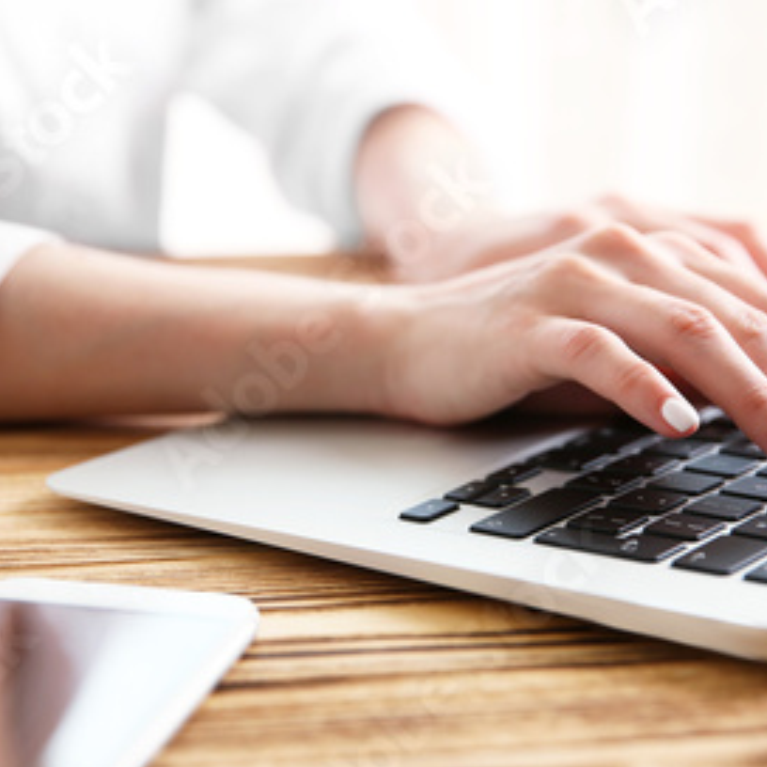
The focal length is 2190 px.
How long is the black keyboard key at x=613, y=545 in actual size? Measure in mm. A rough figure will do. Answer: 35 mm
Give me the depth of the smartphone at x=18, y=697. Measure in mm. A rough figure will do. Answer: 469 mm
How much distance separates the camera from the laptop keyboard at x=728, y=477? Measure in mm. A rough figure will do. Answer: 579 mm
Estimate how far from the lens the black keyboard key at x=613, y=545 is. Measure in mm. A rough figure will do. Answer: 528 mm
